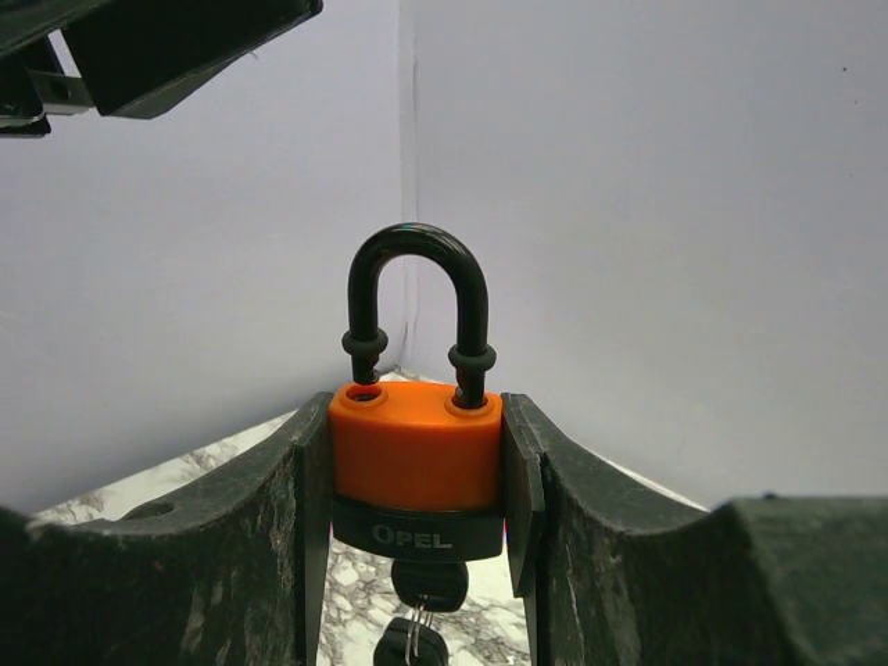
- How much is the width of the padlock at <414, 443>? I need it in centimetres.
= 3.7
- Which of the black key at <436, 586> and the padlock at <414, 443> is at the greater distance from the camera?
= black key
- Measure how far the shackle at <473, 357> and the black key at <436, 586> are from each other. I need it in centimetres.
= 6.8
